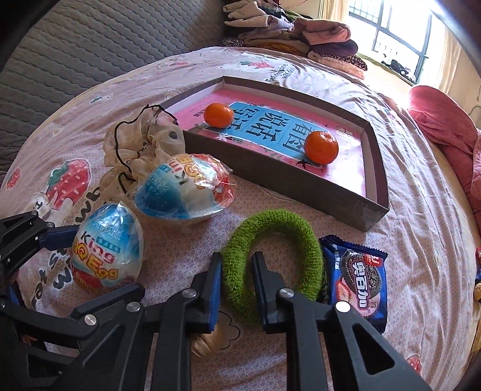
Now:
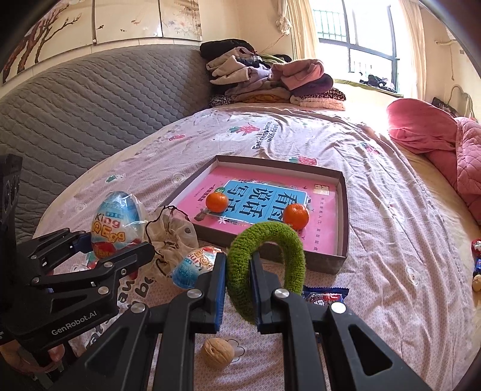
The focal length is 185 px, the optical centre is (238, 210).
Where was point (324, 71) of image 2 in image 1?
[350, 37]
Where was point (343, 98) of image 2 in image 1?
[365, 68]
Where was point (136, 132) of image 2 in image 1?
[134, 60]
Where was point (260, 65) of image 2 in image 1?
[282, 17]
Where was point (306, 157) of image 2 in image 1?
[325, 100]
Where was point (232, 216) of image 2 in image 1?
[236, 134]
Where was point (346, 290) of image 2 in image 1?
[385, 255]
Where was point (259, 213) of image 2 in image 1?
[272, 136]
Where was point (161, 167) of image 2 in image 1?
[155, 87]
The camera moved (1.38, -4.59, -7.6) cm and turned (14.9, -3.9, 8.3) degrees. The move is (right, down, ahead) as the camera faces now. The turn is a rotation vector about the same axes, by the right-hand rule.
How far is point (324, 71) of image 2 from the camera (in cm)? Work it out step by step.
In image 1: (350, 37)
Lens distortion: too large to triangulate
Depth by eye ≈ 85.5 cm
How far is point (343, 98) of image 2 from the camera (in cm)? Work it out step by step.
In image 1: (365, 68)
Lens distortion: too large to triangulate
Depth by eye ≈ 94.5 cm
